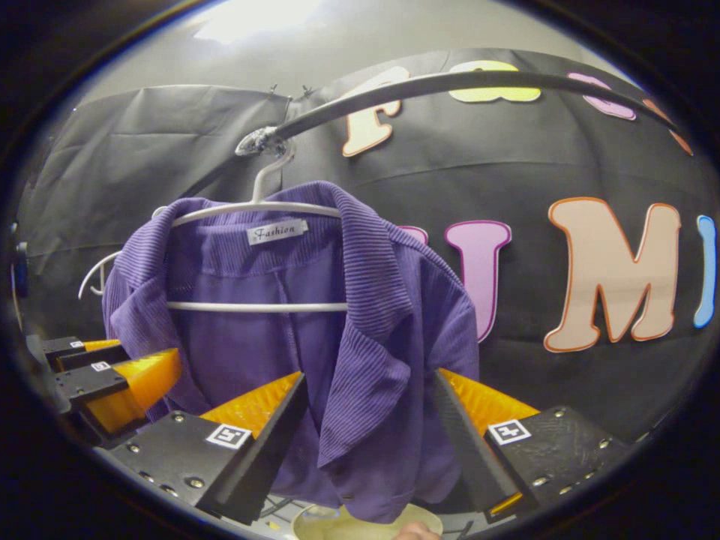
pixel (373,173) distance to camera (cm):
54.3
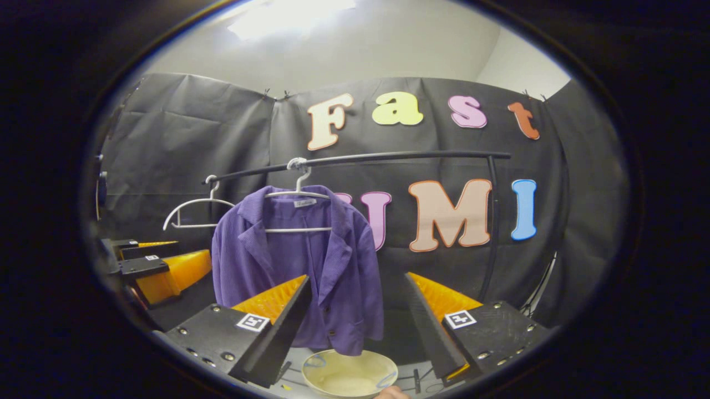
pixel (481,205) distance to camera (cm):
58.6
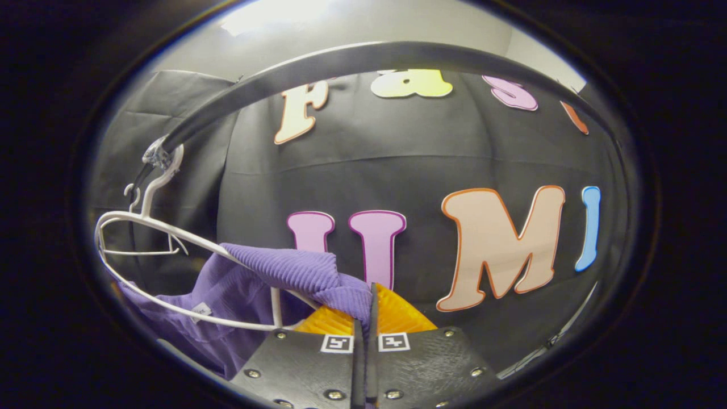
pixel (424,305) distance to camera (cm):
34.2
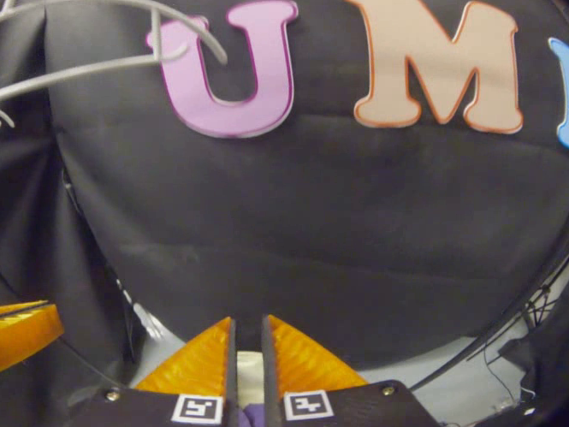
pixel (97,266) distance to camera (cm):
61.2
